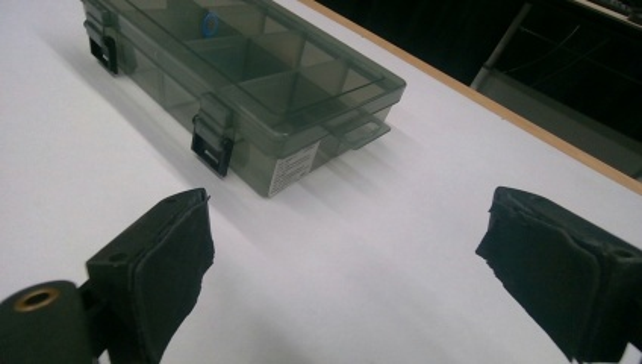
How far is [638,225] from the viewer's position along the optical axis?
0.932ft

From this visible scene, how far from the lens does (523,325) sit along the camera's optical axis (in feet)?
0.572

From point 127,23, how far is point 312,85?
115 mm

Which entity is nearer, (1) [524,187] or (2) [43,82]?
(2) [43,82]

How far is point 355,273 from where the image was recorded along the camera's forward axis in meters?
0.168

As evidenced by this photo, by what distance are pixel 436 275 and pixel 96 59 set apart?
0.881ft

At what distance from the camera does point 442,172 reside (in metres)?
0.256

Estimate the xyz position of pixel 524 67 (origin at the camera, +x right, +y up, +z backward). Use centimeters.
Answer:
(97.8, 54.8, -156.5)

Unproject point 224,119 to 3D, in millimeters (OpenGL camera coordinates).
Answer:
(-47, 31, -162)

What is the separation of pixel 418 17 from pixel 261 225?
207.3 centimetres

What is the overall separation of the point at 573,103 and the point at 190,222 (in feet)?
6.199

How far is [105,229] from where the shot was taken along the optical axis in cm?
14.6

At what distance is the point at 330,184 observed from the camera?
0.210 metres

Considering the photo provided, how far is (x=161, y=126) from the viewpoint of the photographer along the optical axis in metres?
0.204

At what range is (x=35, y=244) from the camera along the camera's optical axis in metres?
0.133

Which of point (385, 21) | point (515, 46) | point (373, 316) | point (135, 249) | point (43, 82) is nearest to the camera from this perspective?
point (135, 249)

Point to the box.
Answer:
(243, 75)

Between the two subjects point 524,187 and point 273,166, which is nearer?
point 273,166
